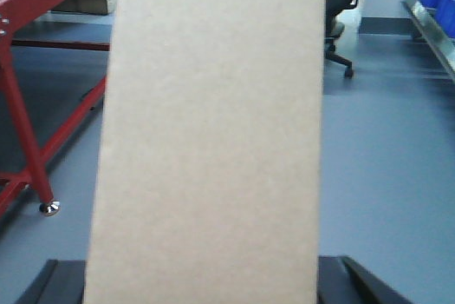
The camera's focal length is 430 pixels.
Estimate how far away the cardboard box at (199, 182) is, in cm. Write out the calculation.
Actual size ≈ 4.6 cm
Edge pixels: (97, 180), (319, 186)
Size in the image = √((319 - 97)² + (186 - 180)²) = 222 px
Depth = focal length · actual size / size in the image = 430 · 4.6 / 222 = 8.9 cm
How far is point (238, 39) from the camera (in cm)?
9.5
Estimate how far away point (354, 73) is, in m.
2.48
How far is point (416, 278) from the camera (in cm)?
137.2
